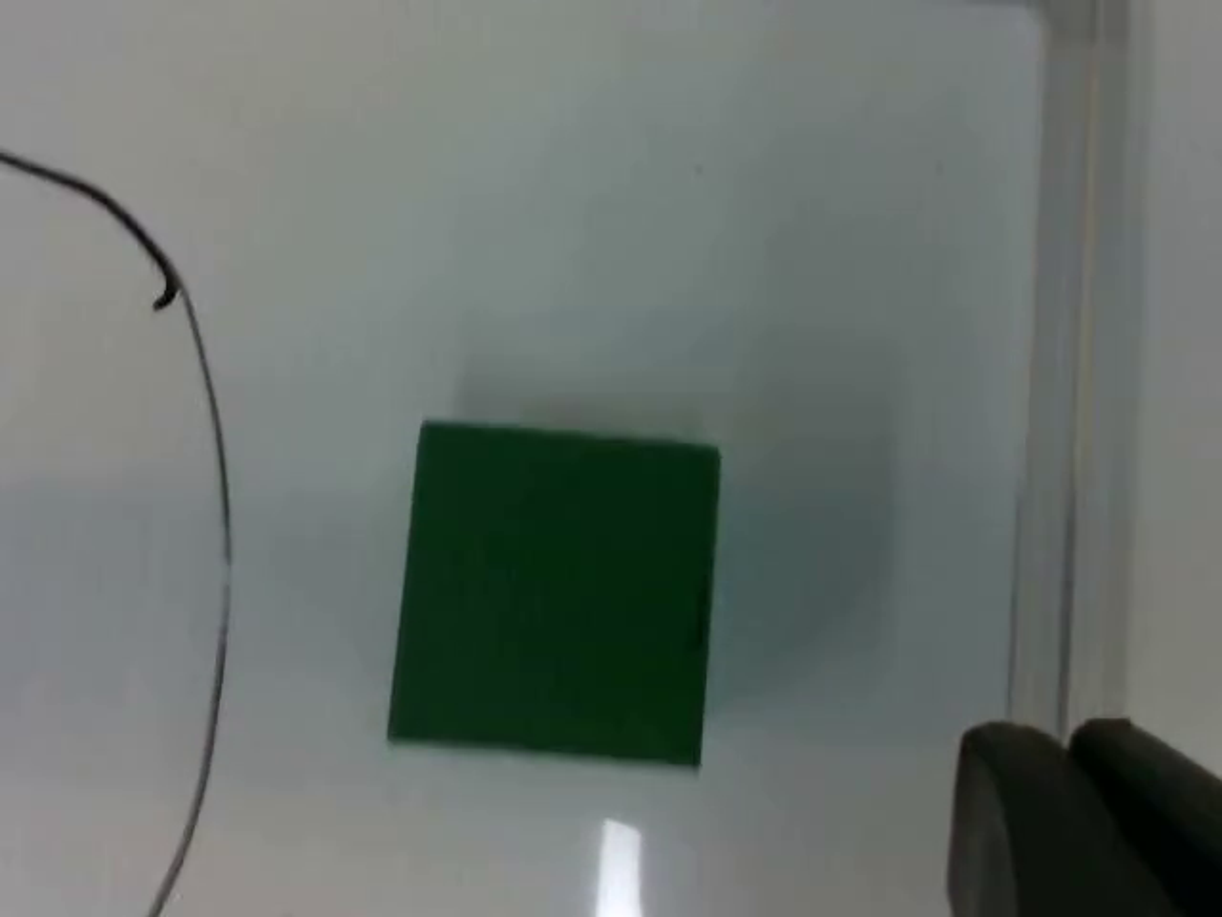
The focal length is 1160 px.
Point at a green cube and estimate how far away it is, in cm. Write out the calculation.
Position in the image: (552, 593)
Edge pixels: (543, 752), (572, 432)
Size in pixels = sqrt((572 - 543)^2 + (752 - 432)^2) = 321 px
True size: about 5.0 cm
Distance from the camera = focal length * true size / size in pixels = 1160 * 5.0 / 321 = 18.1 cm
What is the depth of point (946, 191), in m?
0.237
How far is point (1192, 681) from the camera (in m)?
0.228
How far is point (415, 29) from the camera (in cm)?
24.5
